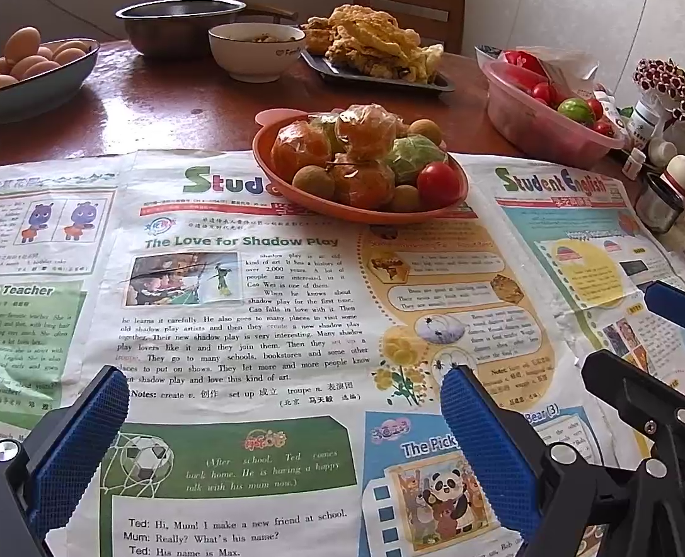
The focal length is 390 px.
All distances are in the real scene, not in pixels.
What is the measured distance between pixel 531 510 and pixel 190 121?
0.363 meters

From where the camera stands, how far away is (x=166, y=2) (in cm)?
45.6

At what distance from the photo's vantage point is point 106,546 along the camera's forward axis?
101mm

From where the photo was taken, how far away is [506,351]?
208 millimetres

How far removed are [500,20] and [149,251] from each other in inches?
49.32

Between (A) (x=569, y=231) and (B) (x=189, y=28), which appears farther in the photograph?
(B) (x=189, y=28)

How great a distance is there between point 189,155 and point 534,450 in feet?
0.913

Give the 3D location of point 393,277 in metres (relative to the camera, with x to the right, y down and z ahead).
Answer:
(0.030, -0.001, 0.227)

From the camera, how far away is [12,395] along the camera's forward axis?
4.91 inches

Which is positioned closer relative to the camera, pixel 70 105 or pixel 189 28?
pixel 70 105

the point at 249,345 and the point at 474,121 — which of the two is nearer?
the point at 249,345

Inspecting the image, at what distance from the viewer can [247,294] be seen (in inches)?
7.72

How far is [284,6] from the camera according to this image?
104.7 cm

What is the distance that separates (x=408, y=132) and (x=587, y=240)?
7.82 inches

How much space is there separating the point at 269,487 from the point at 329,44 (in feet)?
1.884

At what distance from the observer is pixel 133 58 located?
427 mm

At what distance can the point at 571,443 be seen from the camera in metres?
0.172

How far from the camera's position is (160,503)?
120mm

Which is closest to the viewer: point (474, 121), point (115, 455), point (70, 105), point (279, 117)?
point (115, 455)

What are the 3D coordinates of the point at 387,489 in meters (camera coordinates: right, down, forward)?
(0.022, 0.088, 0.145)

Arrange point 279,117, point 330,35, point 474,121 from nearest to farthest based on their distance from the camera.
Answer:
point 279,117, point 474,121, point 330,35

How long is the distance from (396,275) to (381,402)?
81 millimetres

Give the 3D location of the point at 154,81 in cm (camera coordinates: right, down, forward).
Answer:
(-21.1, -23.1, 37.2)
